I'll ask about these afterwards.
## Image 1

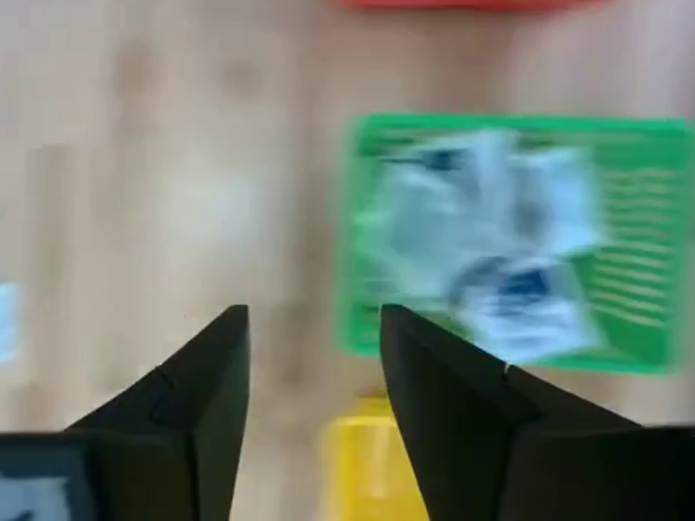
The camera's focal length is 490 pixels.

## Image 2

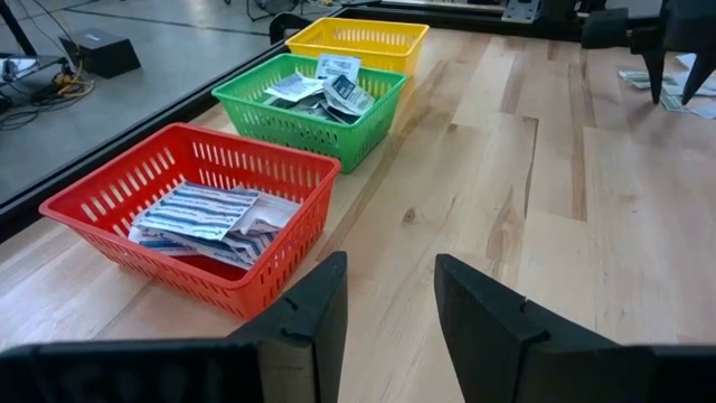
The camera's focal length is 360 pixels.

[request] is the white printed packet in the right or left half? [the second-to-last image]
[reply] right
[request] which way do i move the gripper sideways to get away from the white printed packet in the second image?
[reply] right
